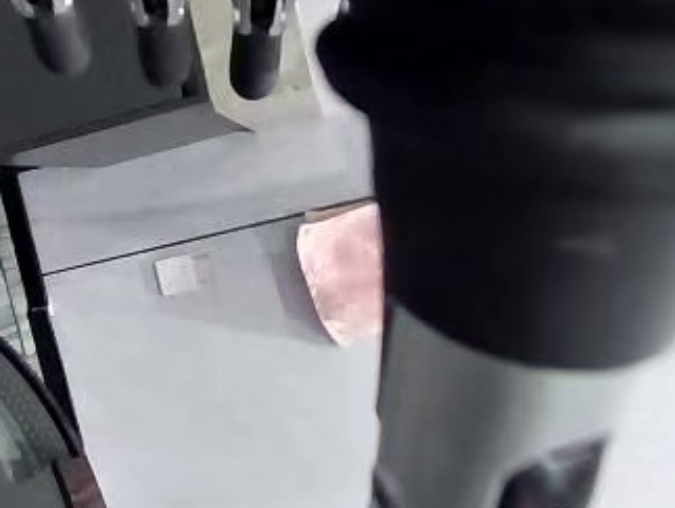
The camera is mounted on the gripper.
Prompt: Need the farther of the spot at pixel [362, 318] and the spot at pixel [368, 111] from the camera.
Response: the spot at pixel [362, 318]

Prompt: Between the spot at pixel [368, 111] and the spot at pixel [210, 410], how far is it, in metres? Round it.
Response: Close to 1.3 metres.

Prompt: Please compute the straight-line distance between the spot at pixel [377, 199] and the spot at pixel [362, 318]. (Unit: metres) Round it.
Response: My estimate is 1.2 metres.

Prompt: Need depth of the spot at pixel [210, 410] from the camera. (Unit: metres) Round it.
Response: Around 1.3 metres.

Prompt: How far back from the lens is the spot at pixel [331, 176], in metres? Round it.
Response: The depth is 1.2 metres.

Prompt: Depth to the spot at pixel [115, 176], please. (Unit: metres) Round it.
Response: Around 1.2 metres.

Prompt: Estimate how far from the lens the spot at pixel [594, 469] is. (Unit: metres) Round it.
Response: It's 0.1 metres away.

